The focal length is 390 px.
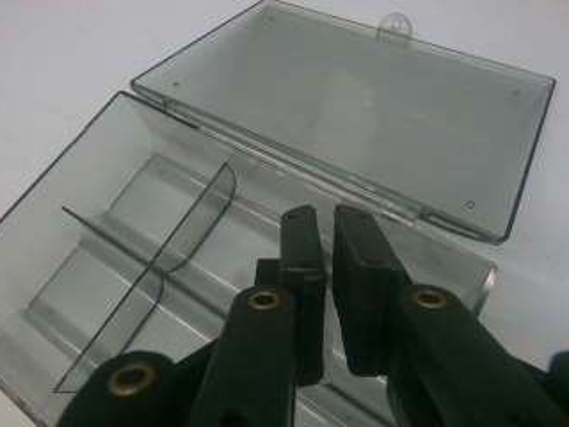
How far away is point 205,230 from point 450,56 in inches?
6.61

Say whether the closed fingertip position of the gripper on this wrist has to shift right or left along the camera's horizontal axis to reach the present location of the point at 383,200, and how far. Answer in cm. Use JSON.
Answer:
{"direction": "right", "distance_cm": 2.8}

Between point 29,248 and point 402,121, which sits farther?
point 402,121

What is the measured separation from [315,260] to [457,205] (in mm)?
126

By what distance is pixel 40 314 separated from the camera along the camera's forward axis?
7.51 inches

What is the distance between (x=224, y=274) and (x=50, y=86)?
196mm

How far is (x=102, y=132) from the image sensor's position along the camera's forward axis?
18.6 cm

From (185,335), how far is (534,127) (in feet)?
0.646

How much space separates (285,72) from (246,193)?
0.287 ft

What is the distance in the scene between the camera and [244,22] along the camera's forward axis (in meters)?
0.261

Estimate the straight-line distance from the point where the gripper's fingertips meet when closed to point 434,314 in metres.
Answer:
0.051

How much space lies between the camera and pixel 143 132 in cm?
20.7

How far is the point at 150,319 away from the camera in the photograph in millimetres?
181

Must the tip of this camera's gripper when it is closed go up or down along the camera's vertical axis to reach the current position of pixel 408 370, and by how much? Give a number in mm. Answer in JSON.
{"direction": "down", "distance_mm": 20}

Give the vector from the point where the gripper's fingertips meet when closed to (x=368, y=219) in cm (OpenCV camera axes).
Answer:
(1.2, -0.5, -1.8)

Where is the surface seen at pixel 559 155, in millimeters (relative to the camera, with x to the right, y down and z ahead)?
(133, -28, 186)

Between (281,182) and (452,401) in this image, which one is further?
(281,182)

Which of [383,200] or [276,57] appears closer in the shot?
[383,200]

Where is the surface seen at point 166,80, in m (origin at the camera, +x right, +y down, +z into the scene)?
(-0.076, -0.086, 0.249)

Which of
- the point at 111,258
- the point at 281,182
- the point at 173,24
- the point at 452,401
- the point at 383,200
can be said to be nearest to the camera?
the point at 452,401

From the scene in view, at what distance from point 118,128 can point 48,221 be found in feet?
0.182

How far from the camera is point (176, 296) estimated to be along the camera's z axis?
0.183m

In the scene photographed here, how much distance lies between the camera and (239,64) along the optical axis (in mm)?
245

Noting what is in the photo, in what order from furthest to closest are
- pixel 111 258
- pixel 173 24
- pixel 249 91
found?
1. pixel 173 24
2. pixel 249 91
3. pixel 111 258

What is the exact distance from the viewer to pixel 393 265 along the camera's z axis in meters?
0.075

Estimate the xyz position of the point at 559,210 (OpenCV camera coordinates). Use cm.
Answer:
(12.5, -0.1, 17.5)

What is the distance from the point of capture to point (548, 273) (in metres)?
0.165
